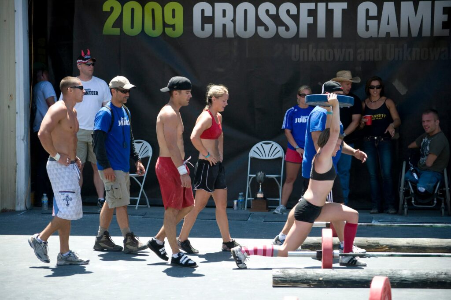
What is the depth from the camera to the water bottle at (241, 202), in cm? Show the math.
Edge pixels: (241, 192), (241, 209)
True size parallel to the image plane ≈ 27.5 cm
Apparent size = 209 − 192 = 17 px
Focal length ≈ 1300 px
Depth = focal length × true size / apparent size = 1300 × 27.5 / 17 = 2102.9 cm
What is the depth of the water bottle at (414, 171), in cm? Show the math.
Edge pixels: (408, 162), (418, 179)
True size parallel to the image plane ≈ 28.8 cm
Apparent size = √((418 − 408)² + (179 − 162)²) = 20 px
Depth = focal length × true size / apparent size = 1300 × 28.8 / 20 = 1872.0 cm
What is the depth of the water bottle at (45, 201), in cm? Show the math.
Edge pixels: (44, 193), (44, 210)
True size parallel to the image plane ≈ 26.3 cm
Apparent size = 210 − 193 = 17 px
Depth = focal length × true size / apparent size = 1300 × 26.3 / 17 = 2011.2 cm
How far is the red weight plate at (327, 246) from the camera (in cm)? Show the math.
Edge pixels: (327, 228), (327, 268)
True size parallel to the image plane ≈ 33.2 cm
Apparent size = 268 − 228 = 40 px
Depth = focal length × true size / apparent size = 1300 × 33.2 / 40 = 1079.0 cm
